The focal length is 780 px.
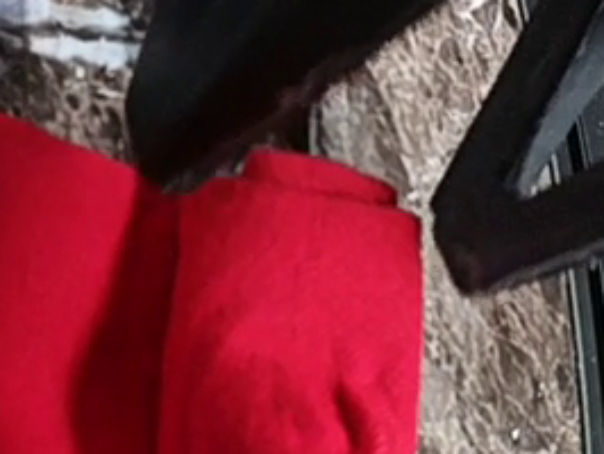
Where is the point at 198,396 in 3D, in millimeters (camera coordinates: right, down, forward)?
(-11, 19, 85)

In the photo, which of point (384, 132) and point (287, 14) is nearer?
point (287, 14)

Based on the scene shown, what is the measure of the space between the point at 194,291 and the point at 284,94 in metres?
0.03

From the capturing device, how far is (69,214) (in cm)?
9.1

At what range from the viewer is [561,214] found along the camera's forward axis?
95 mm

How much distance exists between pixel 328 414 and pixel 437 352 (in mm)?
61

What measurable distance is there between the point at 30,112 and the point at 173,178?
0.03 m

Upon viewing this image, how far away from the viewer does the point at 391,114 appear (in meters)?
0.15

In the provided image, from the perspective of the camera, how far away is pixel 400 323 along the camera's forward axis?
0.319 feet

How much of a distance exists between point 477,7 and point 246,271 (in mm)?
110

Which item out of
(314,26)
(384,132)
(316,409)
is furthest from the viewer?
(384,132)

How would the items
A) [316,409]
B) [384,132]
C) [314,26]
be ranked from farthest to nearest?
1. [384,132]
2. [316,409]
3. [314,26]

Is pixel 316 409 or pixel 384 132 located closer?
pixel 316 409

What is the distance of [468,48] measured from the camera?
0.549ft

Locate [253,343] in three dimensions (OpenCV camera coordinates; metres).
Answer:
(-0.005, 0.013, 0.086)

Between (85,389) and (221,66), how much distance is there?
4.4 cm

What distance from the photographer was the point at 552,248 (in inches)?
3.71

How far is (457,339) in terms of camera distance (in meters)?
0.15

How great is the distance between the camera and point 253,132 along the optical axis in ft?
0.22

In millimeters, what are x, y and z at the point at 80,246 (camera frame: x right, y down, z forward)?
(-27, 2, 91)

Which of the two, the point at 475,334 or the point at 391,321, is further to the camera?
the point at 475,334

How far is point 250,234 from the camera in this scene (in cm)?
9.1
